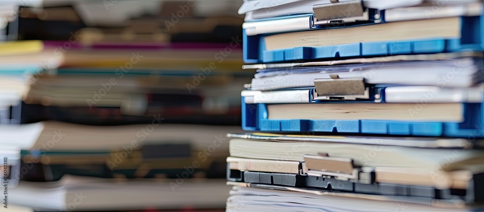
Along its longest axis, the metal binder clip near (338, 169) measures 64 mm.
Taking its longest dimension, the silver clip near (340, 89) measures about 49 mm.
